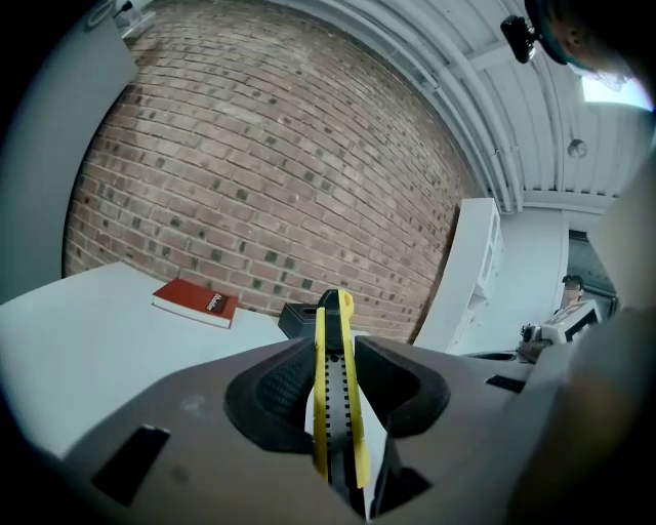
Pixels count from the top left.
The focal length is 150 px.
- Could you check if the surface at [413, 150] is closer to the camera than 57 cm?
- no
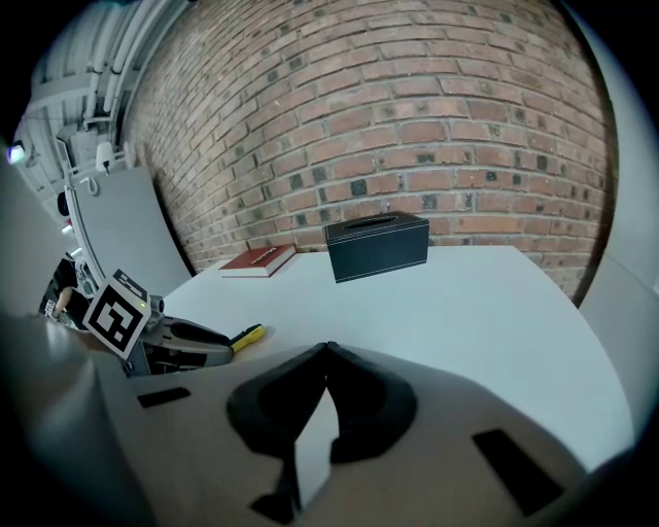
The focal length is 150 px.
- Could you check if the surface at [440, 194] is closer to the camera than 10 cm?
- no
